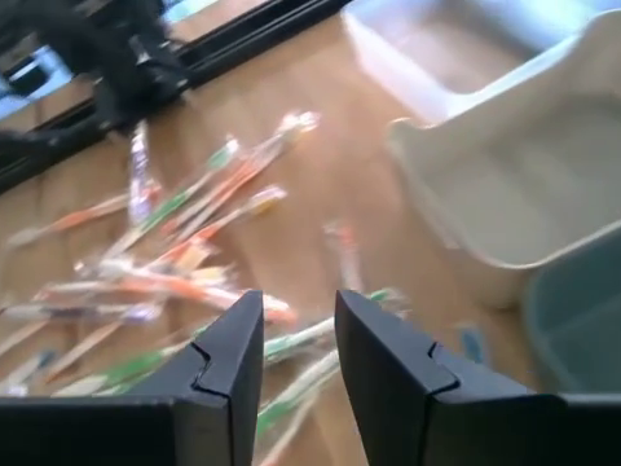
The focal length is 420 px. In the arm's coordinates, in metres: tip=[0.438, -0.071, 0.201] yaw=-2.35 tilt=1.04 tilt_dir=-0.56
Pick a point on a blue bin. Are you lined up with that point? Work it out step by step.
Blue bin: at (598, 299)
Where the gripper would land, going straight down: (395, 444)
Gap right in the image ≈ 0.136 m
Gap up in the image ≈ 0.070 m
Image right, in the arm's axes = (cos(yaw), sin(yaw)) = (cos(-2.35), sin(-2.35)) = (-0.703, -0.711)
Image up, in the arm's axes = (-sin(yaw), cos(yaw)) = (0.711, -0.703)
Move = gap right × image right + gap up × image up = 0.136 × (-0.703, -0.711) + 0.070 × (0.711, -0.703) = (-0.046, -0.146) m
Goal = tip + move = (0.438, -0.071) + (-0.046, -0.146) = (0.392, -0.217) m
Distance to move = √((-0.046)² + (-0.146)²) = 0.153 m
Lined up (within 0.02 m)? 0.153 ≥ 0.02, so no
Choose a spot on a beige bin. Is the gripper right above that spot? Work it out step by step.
Beige bin: at (540, 168)
Where the gripper would land, going straight down: (395, 444)
Gap right in the image ≈ 0.146 m
Gap up in the image ≈ 0.186 m
Image right, in the arm's axes = (cos(yaw), sin(yaw)) = (cos(-2.35), sin(-2.35)) = (-0.703, -0.711)
Image up, in the arm's axes = (-sin(yaw), cos(yaw)) = (0.711, -0.703)
Move = gap right × image right + gap up × image up = 0.146 × (-0.703, -0.711) + 0.186 × (0.711, -0.703) = (0.030, -0.235) m
Goal = tip + move = (0.438, -0.071) + (0.030, -0.235) = (0.468, -0.306) m
Distance to move = √(0.030² + (-0.235)²) = 0.237 m
Lined up (within 0.02 m)? 0.237 ≥ 0.02, so no
